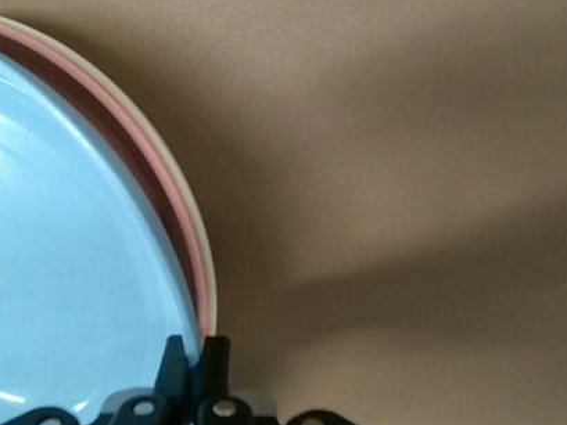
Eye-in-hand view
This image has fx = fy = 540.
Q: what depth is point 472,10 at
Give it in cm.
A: 16.4 cm from the camera.
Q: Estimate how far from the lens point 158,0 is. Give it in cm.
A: It's 18.1 cm away.
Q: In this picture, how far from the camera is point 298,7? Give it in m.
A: 0.173 m, roughly.
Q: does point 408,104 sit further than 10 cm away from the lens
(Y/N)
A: Y
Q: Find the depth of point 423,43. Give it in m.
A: Its depth is about 0.170 m.
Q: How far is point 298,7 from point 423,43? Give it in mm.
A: My estimate is 42 mm.
